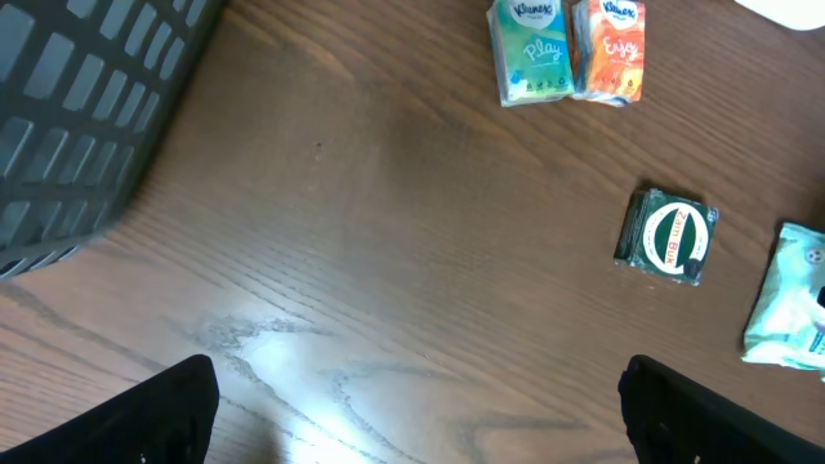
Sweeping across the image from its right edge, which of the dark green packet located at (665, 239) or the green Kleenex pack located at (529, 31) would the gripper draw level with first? The dark green packet.
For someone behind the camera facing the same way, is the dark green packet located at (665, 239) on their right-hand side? Yes.
